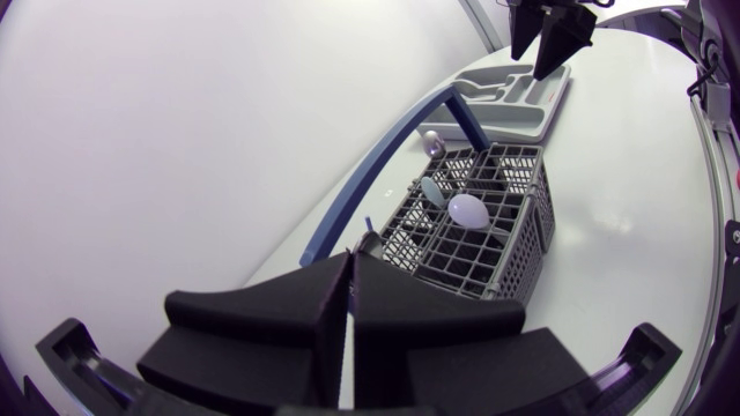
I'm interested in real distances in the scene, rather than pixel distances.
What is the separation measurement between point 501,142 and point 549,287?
305mm

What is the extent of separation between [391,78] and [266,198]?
590 millimetres

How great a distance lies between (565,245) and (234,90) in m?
0.791

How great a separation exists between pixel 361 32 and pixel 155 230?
2.968ft

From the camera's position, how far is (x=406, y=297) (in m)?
0.054

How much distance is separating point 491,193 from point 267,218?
638 mm

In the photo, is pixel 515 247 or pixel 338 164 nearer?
pixel 515 247

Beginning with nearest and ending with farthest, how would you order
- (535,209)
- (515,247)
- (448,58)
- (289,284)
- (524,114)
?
(289,284)
(515,247)
(535,209)
(524,114)
(448,58)

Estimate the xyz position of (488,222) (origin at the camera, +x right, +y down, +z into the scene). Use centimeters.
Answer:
(10.9, 2.9, 20.2)

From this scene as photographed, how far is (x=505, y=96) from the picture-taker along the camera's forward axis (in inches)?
18.09

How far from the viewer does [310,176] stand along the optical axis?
771mm

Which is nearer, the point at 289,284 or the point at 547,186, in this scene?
the point at 289,284

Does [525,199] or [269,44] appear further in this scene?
[269,44]

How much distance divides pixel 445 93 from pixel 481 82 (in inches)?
21.70

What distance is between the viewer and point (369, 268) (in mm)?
81

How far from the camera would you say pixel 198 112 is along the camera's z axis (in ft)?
1.946

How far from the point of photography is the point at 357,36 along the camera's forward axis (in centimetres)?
79.6

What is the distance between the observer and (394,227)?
0.286m

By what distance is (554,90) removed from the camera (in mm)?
423

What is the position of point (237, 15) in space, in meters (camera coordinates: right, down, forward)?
(-0.364, -0.519, 0.598)

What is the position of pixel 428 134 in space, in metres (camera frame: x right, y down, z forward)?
(0.087, -0.068, 0.316)

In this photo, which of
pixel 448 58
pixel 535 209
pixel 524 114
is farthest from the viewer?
pixel 448 58

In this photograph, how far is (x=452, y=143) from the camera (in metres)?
0.550
